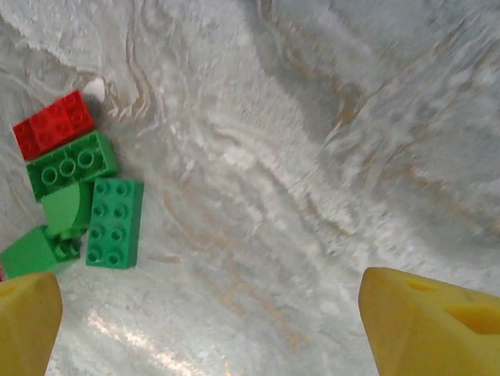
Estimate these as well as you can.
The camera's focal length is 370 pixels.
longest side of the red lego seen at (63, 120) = 6.3 cm
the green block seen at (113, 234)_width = 3.4 cm
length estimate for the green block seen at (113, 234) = 6.2 cm
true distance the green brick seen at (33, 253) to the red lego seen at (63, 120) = 10.0 cm
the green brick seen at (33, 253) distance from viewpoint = 26.0 cm
